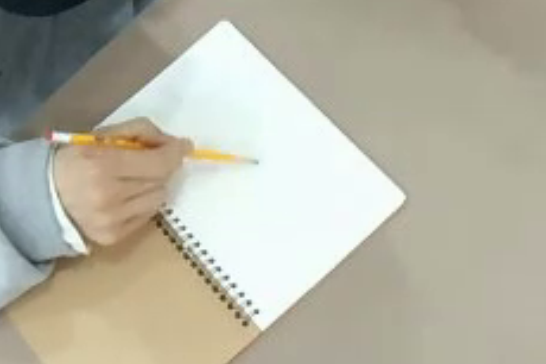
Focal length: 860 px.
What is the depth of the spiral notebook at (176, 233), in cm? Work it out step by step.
Actual size: about 28.2 cm
Edge pixels: (38, 355), (318, 108)
Size in pixels = sqrt((318 - 38)^2 + (355 - 108)^2) = 373 px
Distance from the camera = focal length * actual size / size in pixels = 860 * 28.2 / 373 = 65.0 cm
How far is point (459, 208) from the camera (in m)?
0.604
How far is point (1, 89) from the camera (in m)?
0.743
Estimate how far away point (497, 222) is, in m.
0.595
